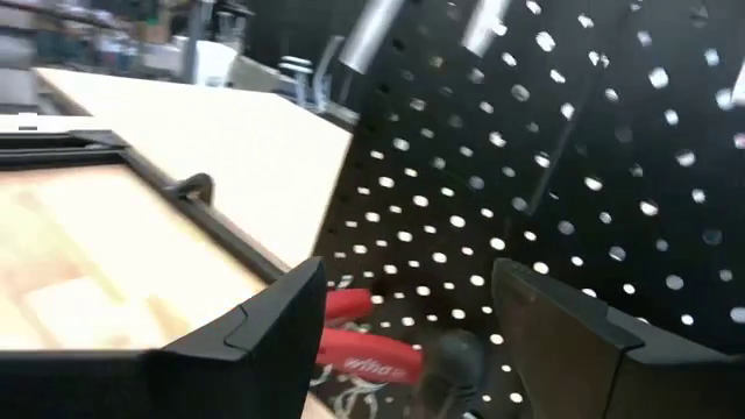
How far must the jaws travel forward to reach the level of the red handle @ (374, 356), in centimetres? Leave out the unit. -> 6.7
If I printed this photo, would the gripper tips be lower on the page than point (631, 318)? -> no
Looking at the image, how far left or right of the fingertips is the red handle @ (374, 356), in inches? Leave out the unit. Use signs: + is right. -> -0.5
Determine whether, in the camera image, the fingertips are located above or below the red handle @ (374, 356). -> above
